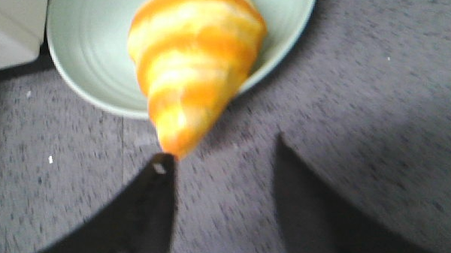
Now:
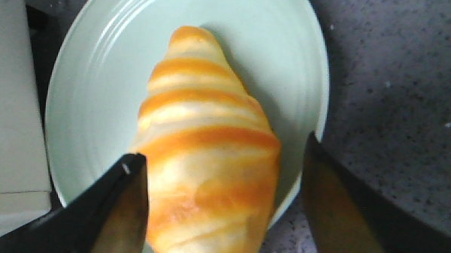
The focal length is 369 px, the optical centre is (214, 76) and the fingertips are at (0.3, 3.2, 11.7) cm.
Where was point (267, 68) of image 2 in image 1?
out of view
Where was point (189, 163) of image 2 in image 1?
[201, 8]
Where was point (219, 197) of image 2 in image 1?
[216, 40]
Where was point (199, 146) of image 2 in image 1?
out of view
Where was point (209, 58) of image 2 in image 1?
out of view
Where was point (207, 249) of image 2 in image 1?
[196, 75]
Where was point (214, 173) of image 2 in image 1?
[217, 22]
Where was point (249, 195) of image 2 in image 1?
[237, 51]
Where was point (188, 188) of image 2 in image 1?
[194, 26]
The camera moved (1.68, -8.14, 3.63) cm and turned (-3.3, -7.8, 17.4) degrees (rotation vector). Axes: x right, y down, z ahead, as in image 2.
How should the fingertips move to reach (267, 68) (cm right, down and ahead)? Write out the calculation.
Match in image 1: out of view, so can't triangulate
Depth by eye ≈ 21.4 cm
Right of the camera = (x - centre x) × depth / focal length = (267 - 214) × 21.4 / 369 = 3.1 cm
Down from the camera = (y - centre y) × depth / focal length = (68 - 76) × 21.4 / 369 = -0.5 cm
From the fingertips = (right, down, depth) - fingertips = (3.1, -0.5, 21.4) - (0.3, 3.2, 11.7) = (2.8, -3.7, 9.7) cm
Between the fingers? no
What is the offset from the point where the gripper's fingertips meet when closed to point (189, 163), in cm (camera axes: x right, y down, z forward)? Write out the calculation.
Match in image 1: (201, 8)
Lens distortion: small
Corrected for the turn = (201, 8) rotated by (3.3, 7.8, -17.4) degrees = (227, -14)
Shift in y = -14 - 163 = -177 px
Pixels from centre = -14 - 76 = -90 px
Depth = (focal length × move down - pixels from centre × move ahead) / shift = (369 × (-8.14) - (-90) × 3.63) / (-177) = (-3003.66 - (-326.7)) / (-177) = -2676.96 / (-177) = 15.1 cm
Right of the camera = (x - centre x) × depth / focal length = (189 - 214) × 15.1 / 369 = -1.0 cm
Down from the camera = (y - centre y) × depth / focal length = (163 - 76) × 15.1 / 369 = 3.6 cm
From the fingertips = (right, down, depth) - fingertips = (-1.0, 3.6, 15.1) - (0.3, 3.2, 11.7) = (-1.3, 0.4, 3.4) cm
Between the fingers? no
